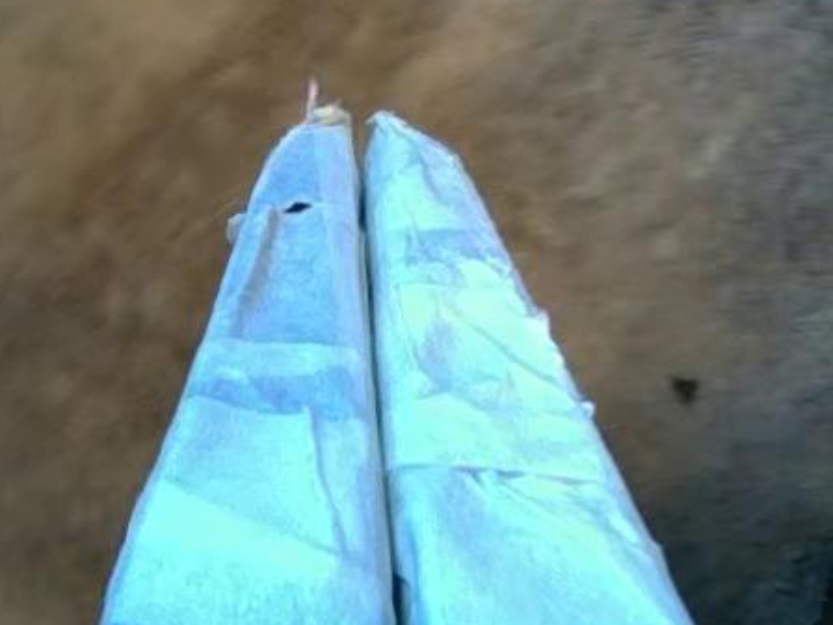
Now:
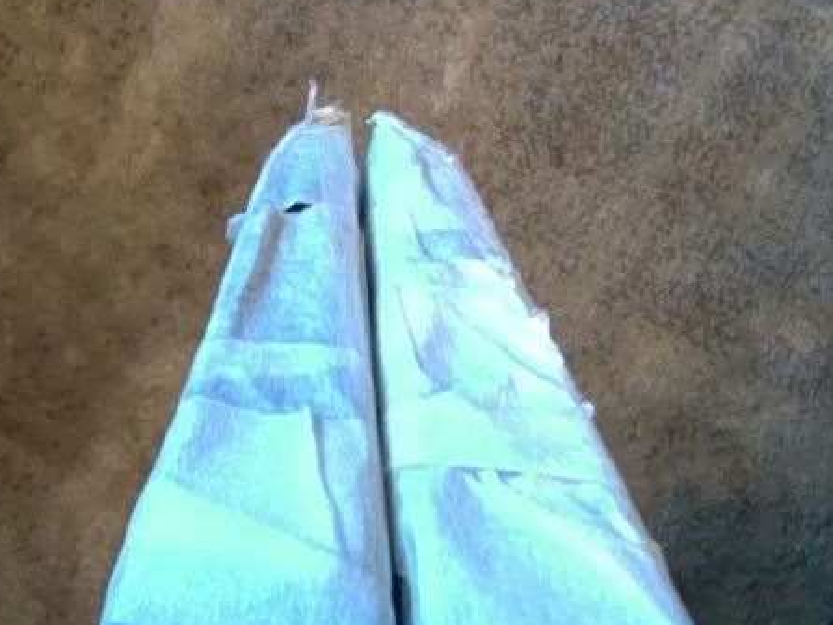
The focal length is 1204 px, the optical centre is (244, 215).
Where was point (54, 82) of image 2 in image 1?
[332, 54]
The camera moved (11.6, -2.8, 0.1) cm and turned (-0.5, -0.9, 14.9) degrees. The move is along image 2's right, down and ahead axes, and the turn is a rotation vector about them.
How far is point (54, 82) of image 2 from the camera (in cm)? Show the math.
Match in image 1: (332, 54)
Lens distortion: small
Corrected for the turn = (332, 54) rotated by (0.5, 0.9, -14.9) degrees = (305, 24)
Shift in x = 305 - 54 = 251 px
Pixels from centre = 305 - 244 = 61 px
Depth = (focal length * move right - pixels from centre * move ahead) / shift = (1204 * 11.6 - 61 * 0.1) / 251 = (13966.4 - 6.1) / 251 = 13960.3 / 251 = 55.6 cm
